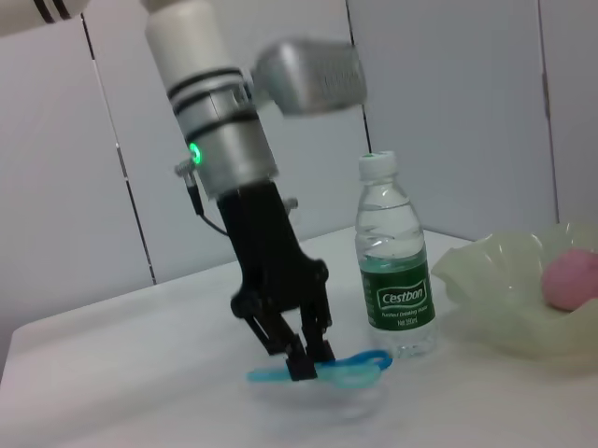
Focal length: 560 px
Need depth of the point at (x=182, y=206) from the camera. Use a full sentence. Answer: The z-distance from the camera to the point at (x=182, y=206) is 87.6 cm.
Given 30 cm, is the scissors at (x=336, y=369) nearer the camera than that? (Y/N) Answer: N
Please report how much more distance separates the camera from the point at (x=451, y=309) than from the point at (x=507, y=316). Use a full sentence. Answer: The distance from the camera to the point at (x=451, y=309) minus the distance to the point at (x=507, y=316) comes out to 12.5 cm.
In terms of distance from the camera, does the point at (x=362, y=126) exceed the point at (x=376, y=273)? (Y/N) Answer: Y
